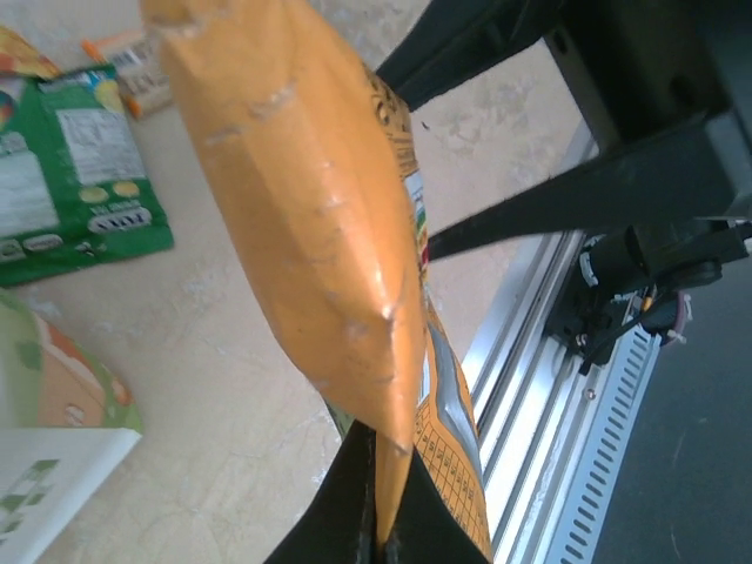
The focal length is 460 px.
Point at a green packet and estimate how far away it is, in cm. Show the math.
Position in the image: (79, 206)
Opposite edges: (44, 81), (87, 266)
Size in the image = √((87 - 44)² + (266 - 81)²) = 190 px
Physical size ≈ 15.1 cm
Distance = focal length × physical size / size in the image = 460 × 15.1 / 190 = 36.6 cm
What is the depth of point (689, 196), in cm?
10.5
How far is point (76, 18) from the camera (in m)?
0.419
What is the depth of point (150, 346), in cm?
34.9
